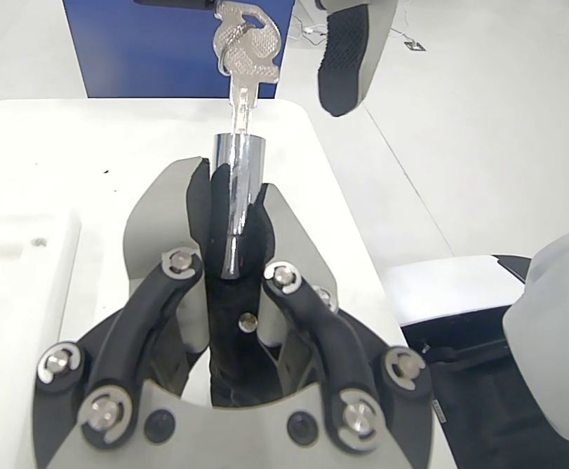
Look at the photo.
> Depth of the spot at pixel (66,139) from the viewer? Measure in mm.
Estimated at 484 mm.
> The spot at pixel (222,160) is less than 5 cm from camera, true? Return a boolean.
false
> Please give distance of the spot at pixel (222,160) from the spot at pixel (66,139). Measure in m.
About 0.509 m apart.
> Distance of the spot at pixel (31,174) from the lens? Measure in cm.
Depth: 43.2 cm.
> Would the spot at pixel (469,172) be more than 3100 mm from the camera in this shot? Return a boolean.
false
